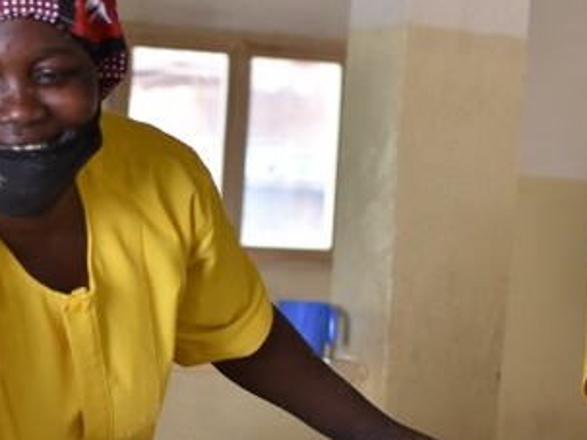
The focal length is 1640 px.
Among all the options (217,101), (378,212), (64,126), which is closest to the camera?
(64,126)

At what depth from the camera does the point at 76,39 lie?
1966 millimetres

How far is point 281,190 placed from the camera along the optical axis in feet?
26.7

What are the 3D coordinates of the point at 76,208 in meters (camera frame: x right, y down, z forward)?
(-0.29, -0.02, 2.15)

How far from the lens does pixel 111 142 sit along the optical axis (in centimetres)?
226

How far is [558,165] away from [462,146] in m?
3.71

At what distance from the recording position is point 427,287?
14.4ft

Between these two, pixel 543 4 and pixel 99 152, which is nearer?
pixel 99 152

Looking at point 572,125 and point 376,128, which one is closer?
point 376,128

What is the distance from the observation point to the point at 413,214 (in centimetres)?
433

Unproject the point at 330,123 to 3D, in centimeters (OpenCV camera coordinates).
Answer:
(18, -48, 816)

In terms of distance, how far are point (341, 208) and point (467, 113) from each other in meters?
0.42

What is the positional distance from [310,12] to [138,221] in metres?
5.79

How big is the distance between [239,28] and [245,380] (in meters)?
5.36

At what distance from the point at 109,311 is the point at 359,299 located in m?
2.35

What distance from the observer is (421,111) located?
433 cm

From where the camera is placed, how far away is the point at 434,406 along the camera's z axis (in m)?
4.38

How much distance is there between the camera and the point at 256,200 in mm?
8053

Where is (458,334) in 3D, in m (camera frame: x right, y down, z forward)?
(0.44, 0.31, 4.43)

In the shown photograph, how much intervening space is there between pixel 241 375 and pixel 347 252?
1.95 metres

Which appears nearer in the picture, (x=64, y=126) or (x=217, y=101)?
(x=64, y=126)

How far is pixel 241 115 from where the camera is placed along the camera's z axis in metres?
7.89

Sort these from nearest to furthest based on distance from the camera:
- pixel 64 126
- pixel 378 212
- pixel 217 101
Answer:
pixel 64 126 < pixel 378 212 < pixel 217 101
